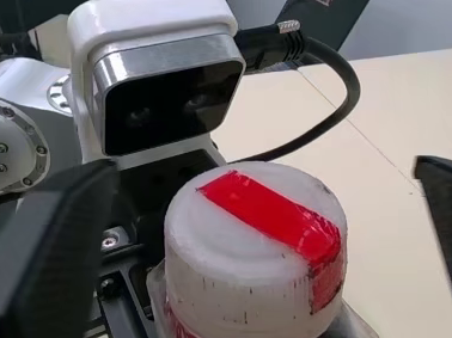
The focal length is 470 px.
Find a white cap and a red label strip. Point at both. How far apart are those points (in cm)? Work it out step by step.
White cap: at (248, 290), depth: about 8.2 cm
Red label strip: at (286, 221), depth: about 9.0 cm
Gap in the image plane: about 1.3 cm
Depth gap = 9.0 - 8.2 = 0.8 cm
Distance = sqrt(gap in the image plane^2 + depth gap^2) = sqrt(1.3^2 + 0.8^2) = 1.5 cm
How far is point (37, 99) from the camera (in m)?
0.239
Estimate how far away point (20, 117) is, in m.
0.234
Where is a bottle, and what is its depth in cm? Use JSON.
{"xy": [262, 337], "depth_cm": 8.6}
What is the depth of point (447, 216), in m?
0.090
